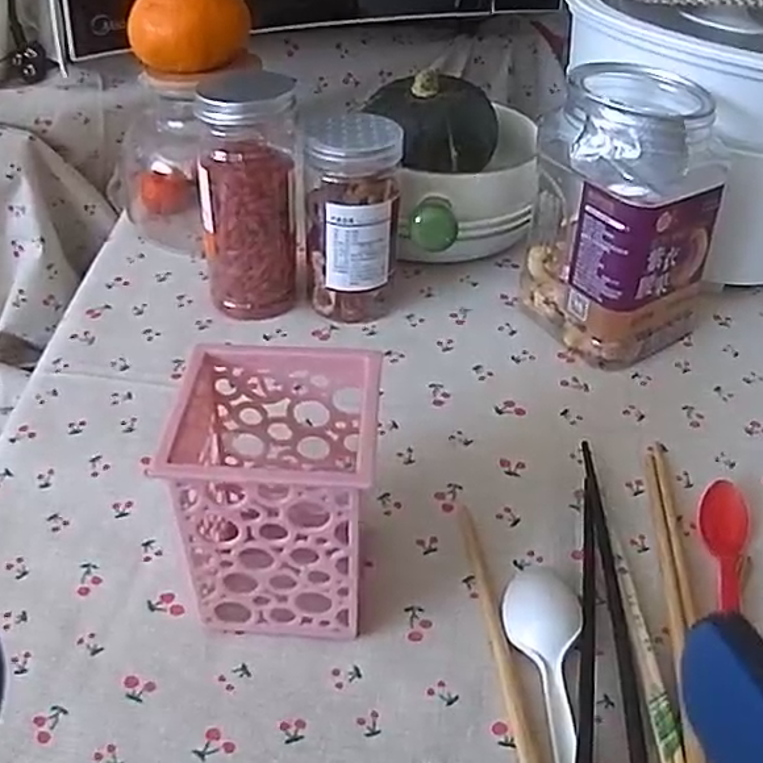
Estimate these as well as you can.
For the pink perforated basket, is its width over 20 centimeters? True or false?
false
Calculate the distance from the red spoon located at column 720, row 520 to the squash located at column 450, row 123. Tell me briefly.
About 31.1 centimeters apart.
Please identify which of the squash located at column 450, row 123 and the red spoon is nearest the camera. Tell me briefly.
Closer: the red spoon
